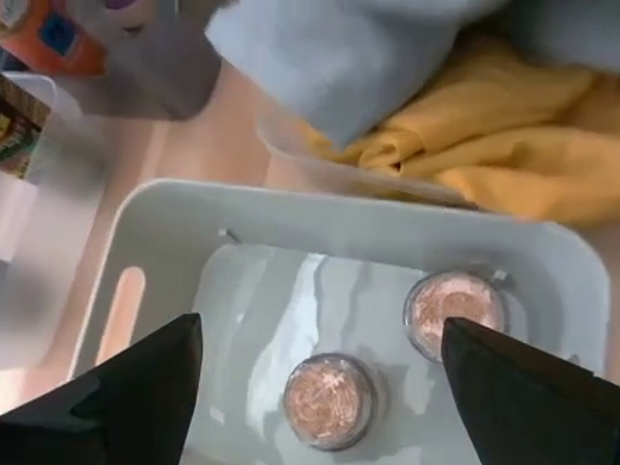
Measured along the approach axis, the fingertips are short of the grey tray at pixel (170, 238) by 13.0 centimetres.
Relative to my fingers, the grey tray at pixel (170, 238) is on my left.
